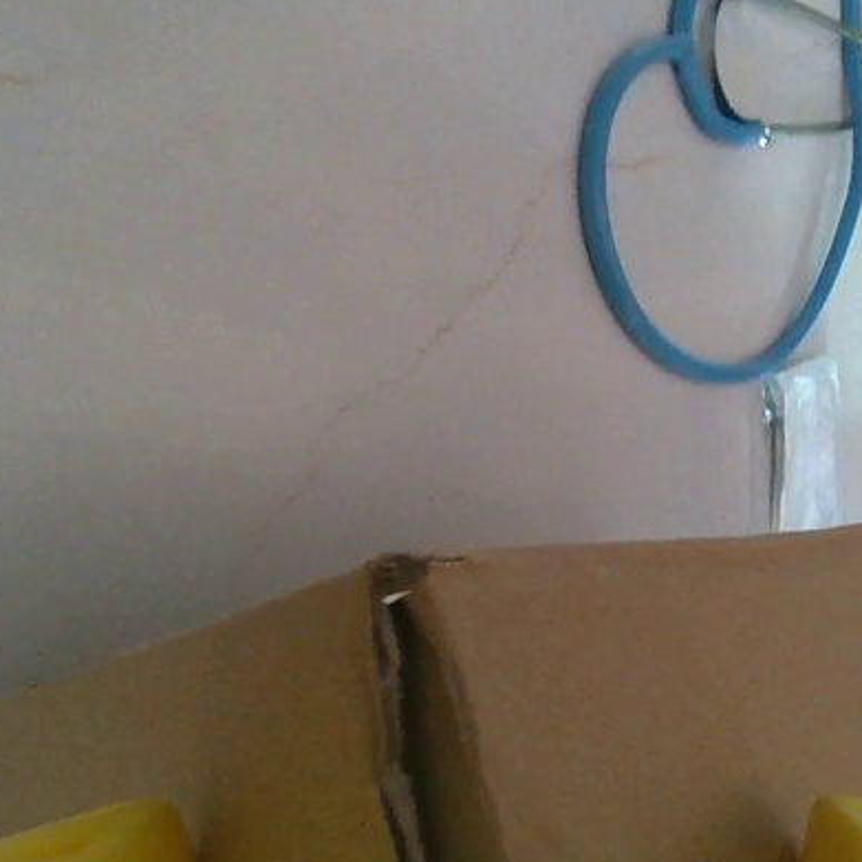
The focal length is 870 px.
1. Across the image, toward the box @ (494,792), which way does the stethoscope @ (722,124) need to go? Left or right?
left
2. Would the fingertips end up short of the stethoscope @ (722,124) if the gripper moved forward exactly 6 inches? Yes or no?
yes
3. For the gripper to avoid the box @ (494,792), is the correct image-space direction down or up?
down
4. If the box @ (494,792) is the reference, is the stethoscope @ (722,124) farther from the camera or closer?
farther
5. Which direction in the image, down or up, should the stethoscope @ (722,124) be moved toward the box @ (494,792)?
down
